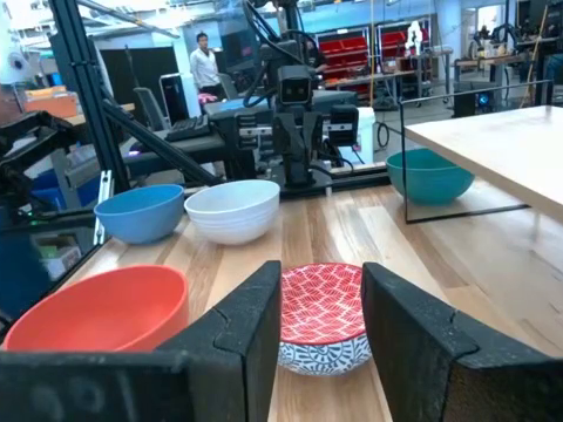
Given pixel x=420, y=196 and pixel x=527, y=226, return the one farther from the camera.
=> pixel x=420, y=196
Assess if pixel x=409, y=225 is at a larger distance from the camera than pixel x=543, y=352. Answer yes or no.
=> yes
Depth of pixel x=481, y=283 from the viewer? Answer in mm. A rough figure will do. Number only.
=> 398
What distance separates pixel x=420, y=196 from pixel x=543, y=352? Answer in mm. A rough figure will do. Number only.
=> 339
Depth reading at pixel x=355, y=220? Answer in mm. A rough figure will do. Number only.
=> 594
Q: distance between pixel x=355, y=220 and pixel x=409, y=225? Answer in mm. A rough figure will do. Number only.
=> 83
